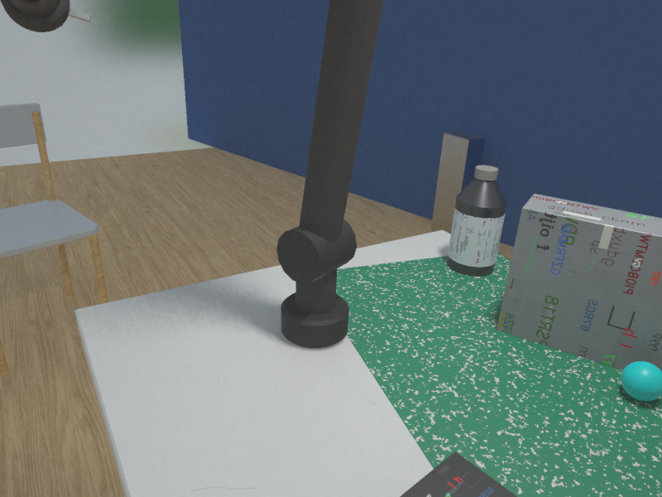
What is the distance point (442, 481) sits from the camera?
329mm

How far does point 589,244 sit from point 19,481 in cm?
157.8

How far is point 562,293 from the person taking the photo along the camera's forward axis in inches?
21.68

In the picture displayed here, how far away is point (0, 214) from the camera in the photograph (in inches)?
77.59

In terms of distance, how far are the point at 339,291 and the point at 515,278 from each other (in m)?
0.220

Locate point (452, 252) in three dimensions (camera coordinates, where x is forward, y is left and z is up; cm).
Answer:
(74.0, -17.4, -0.5)

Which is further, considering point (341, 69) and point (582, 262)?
point (582, 262)

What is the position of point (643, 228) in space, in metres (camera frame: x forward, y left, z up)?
(0.501, -0.304, 0.020)

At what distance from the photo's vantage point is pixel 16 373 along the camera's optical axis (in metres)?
1.830

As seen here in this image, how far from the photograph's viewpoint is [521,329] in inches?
23.17

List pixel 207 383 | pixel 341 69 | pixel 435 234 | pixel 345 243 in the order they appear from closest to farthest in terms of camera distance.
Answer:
pixel 341 69
pixel 207 383
pixel 345 243
pixel 435 234

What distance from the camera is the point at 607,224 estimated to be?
0.506 metres

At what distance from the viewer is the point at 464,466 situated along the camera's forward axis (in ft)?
1.119

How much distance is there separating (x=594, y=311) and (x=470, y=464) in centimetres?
28.0

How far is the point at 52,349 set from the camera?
197.0cm

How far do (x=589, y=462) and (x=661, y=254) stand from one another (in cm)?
20.8

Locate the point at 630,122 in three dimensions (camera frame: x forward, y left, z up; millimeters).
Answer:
(2460, -1433, 603)

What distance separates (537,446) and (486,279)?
12.26 inches

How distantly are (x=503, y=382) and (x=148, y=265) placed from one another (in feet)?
7.848

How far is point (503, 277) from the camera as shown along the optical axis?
0.730 m

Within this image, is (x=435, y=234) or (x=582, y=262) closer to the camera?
(x=582, y=262)

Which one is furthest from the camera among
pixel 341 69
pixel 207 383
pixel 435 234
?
pixel 435 234

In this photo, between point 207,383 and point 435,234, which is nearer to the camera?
point 207,383
